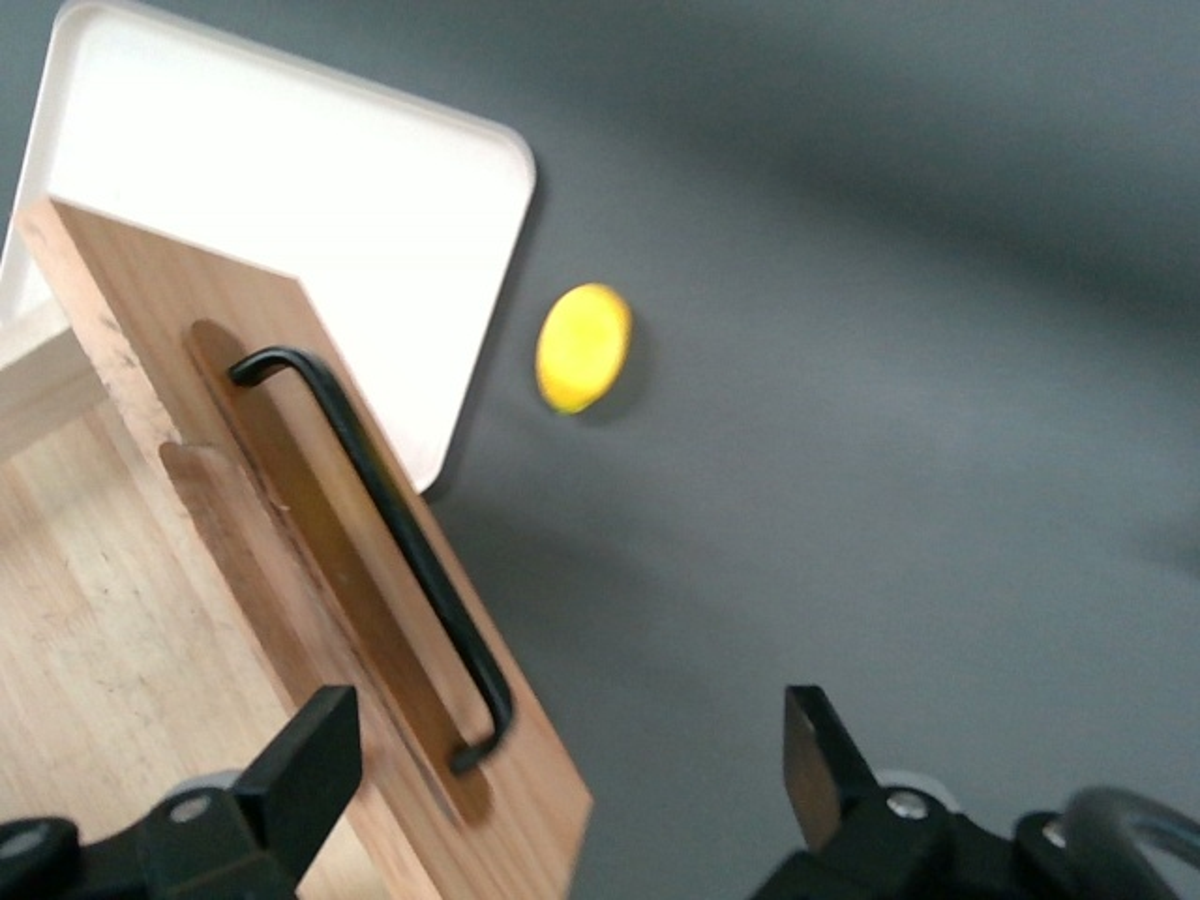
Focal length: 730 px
lemon position in the image ... (584, 347)
handle pixel ... (415, 539)
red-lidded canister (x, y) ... Can't see any red-lidded canister
